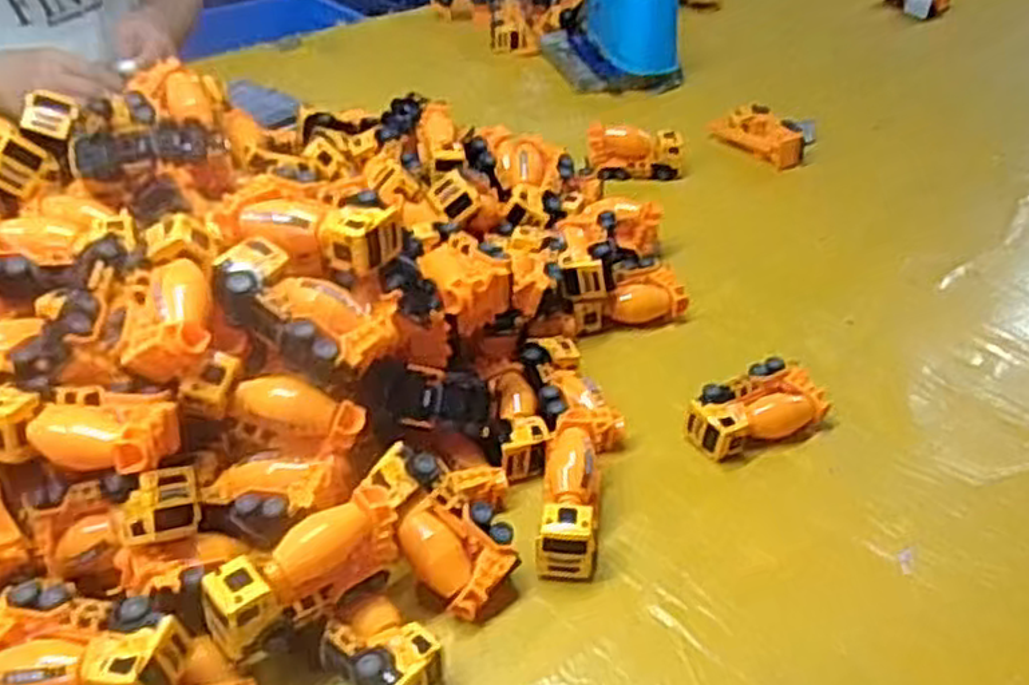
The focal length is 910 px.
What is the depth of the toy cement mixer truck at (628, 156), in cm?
99.2
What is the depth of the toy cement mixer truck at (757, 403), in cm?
67.5
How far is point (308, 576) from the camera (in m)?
0.476
